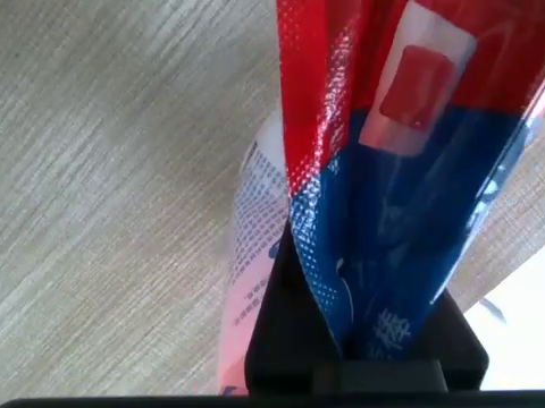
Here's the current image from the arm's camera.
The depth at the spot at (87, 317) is 216 millimeters.
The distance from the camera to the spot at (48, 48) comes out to 174 millimeters.
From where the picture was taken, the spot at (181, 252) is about 205 millimeters away.
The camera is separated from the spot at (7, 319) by 215 millimeters.
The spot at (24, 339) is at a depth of 219 millimeters.
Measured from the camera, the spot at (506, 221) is 216 millimeters away.
